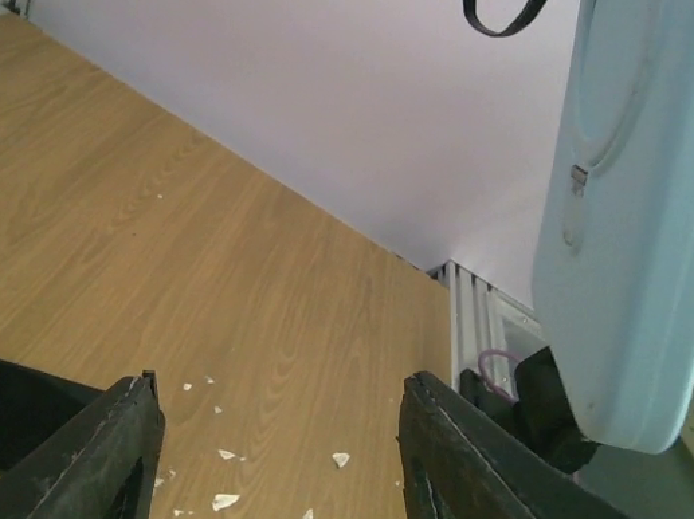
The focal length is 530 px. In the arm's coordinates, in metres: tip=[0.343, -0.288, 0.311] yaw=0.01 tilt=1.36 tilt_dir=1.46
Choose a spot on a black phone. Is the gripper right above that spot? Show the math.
Black phone: pixel (2, 407)
Spot straight below the gripper: below the image
Offset right in the image ~ -0.057 m
Offset up in the image ~ 0.137 m
Image right, in the arm's axes = (cos(yaw), sin(yaw)) = (cos(0.01), sin(0.01)) = (1.000, 0.010)
Image up, in the arm's axes = (-sin(yaw), cos(yaw)) = (-0.010, 1.000)
Move = offset right * image right + offset up * image up = -0.057 * (1.000, 0.010) + 0.137 * (-0.010, 1.000) = (-0.058, 0.136) m
Target = tip + move = (0.343, -0.288) + (-0.058, 0.136) = (0.285, -0.152) m
Distance to move = sqrt((-0.058)**2 + 0.136**2) = 0.148 m
Lined up (within 0.02 m)? 0.148 >= 0.02, so no
